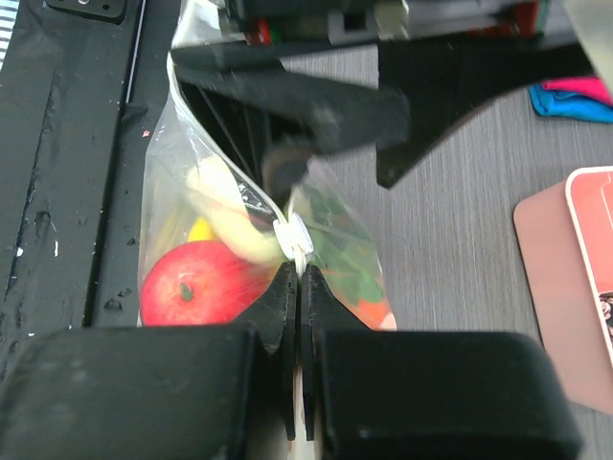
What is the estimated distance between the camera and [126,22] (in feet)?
1.23

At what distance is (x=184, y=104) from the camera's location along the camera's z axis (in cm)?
13.8

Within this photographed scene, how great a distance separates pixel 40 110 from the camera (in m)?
0.34

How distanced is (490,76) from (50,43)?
1.293 feet

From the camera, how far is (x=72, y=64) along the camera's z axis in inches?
13.82

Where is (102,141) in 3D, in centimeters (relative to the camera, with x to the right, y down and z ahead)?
(-19.0, -8.2, 34.5)

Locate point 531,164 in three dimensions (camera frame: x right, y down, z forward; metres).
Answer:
(0.268, -0.078, 0.447)

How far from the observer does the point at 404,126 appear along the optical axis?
0.08m

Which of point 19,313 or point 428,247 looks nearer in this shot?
point 19,313

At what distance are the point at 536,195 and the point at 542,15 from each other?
35.3 cm

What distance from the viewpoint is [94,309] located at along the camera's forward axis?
0.33 metres

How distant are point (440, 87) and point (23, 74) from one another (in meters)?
0.37

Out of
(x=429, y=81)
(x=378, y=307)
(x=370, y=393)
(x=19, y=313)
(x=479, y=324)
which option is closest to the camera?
(x=370, y=393)

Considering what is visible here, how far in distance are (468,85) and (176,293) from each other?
16.8 centimetres

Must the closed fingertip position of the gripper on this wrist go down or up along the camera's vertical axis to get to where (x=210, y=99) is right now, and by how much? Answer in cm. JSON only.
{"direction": "up", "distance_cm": 6.4}

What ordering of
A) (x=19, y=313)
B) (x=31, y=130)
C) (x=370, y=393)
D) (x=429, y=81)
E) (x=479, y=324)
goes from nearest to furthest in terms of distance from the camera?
(x=370, y=393)
(x=429, y=81)
(x=19, y=313)
(x=31, y=130)
(x=479, y=324)

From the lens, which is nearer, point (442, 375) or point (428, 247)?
point (442, 375)

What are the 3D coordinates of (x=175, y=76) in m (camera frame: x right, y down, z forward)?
(-0.047, -0.055, 0.134)

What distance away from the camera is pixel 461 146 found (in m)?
0.43

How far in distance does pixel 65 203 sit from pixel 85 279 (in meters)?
0.07

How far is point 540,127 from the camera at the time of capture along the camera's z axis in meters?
0.46

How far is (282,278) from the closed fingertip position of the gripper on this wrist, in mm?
26

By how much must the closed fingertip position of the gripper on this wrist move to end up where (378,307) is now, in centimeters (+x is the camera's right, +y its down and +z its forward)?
(3.8, 2.1, 3.9)

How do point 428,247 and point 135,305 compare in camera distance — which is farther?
point 428,247

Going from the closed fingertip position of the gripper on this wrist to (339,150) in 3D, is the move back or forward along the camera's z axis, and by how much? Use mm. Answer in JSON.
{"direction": "back", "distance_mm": 76}

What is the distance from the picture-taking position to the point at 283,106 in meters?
0.07

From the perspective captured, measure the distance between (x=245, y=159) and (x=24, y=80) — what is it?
324mm
